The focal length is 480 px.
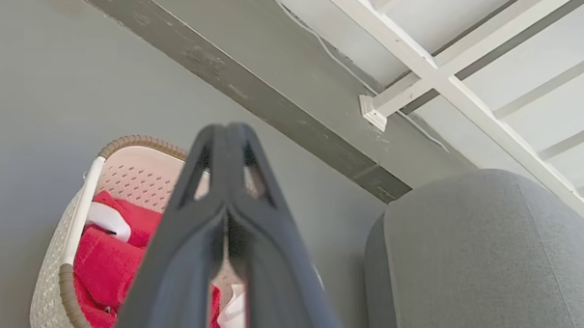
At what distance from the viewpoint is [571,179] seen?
1349mm

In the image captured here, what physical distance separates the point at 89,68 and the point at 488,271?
2.063 feet

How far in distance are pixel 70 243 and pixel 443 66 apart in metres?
0.85

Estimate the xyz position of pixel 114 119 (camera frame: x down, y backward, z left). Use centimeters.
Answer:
(-6.5, -65.8, 26.0)

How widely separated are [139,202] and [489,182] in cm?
52.5

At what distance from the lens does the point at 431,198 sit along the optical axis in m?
0.82

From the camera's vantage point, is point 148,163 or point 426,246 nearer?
point 148,163

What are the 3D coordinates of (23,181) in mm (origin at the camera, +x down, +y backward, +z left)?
(23, -514, 314)

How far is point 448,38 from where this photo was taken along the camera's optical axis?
4.177ft

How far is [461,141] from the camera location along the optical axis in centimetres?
145.0

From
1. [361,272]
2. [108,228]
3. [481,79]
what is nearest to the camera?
[108,228]

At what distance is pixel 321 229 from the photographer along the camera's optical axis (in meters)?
0.90

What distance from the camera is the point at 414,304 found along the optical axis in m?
0.73

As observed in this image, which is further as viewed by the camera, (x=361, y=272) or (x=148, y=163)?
(x=361, y=272)

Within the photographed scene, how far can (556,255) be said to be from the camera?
677 millimetres

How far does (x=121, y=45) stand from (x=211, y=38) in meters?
0.16

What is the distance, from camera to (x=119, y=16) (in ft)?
2.47

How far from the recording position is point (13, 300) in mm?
455

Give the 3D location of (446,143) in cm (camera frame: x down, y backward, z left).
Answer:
(-6.5, -142.3, -43.2)

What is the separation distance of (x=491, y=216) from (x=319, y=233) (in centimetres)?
28.6

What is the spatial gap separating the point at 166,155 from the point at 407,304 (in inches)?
16.90

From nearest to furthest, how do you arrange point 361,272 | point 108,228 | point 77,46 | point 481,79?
point 108,228 → point 77,46 → point 361,272 → point 481,79

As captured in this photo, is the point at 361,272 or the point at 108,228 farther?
the point at 361,272
